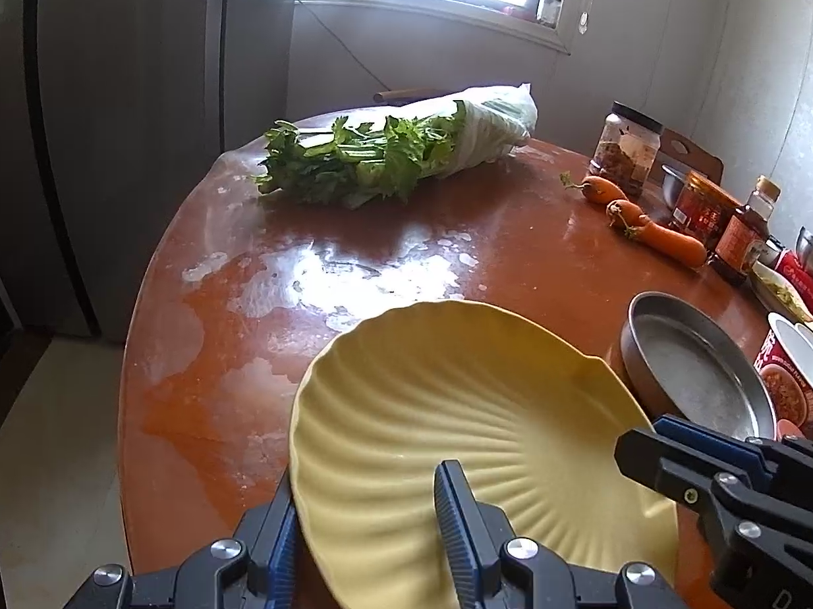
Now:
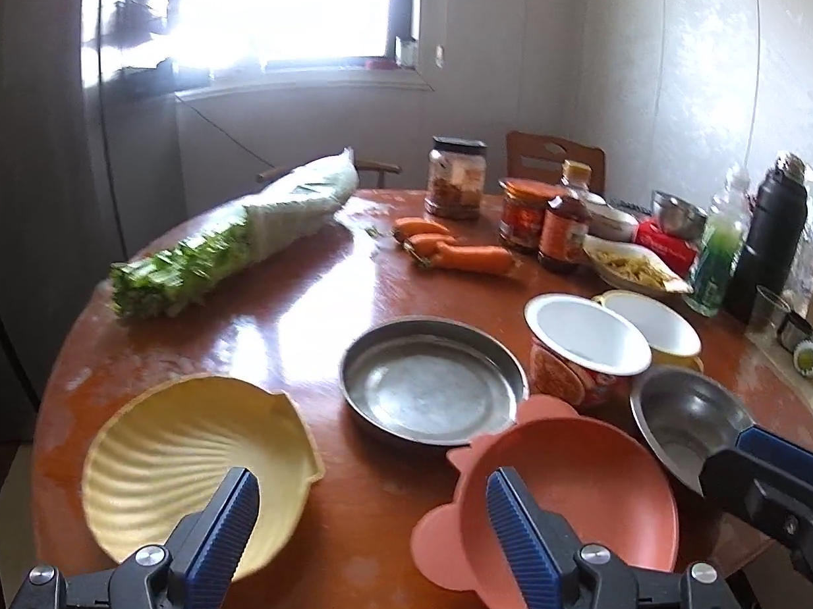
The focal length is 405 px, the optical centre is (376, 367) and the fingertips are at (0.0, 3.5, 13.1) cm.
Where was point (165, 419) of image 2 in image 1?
[426, 351]
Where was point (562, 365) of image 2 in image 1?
[800, 392]
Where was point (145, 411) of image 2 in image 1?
[399, 331]
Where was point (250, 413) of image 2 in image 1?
[539, 373]
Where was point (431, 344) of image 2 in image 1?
[679, 331]
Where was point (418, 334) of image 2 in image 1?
[668, 316]
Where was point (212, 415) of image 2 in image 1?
[492, 361]
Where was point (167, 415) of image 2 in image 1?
[430, 346]
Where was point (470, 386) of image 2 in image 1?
[721, 391]
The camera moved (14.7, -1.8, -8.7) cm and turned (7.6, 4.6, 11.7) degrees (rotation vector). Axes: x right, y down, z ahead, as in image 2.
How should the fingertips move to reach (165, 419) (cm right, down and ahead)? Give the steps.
Match in image 1: (426, 351)
Lens distortion: too large to triangulate
Estimated depth: about 24.7 cm
Right of the camera: about -14.3 cm
Down from the camera: about 3.5 cm
From the fingertips = (right, down, depth) - fingertips = (-14.3, 3.5, 24.7) - (0.0, 3.5, 13.1) = (-14.3, 0.0, 11.6) cm
Between the fingers? no
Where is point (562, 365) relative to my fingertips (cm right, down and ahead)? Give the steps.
Match in image 1: (800, 392)
Lens distortion: too large to triangulate
Estimated depth: about 27.1 cm
Right of the camera: about 13.5 cm
Down from the camera: about -0.2 cm
From the fingertips = (right, down, depth) - fingertips = (13.5, -0.2, 27.1) - (0.0, 3.5, 13.1) = (13.5, -3.7, 14.0) cm
Between the fingers? no
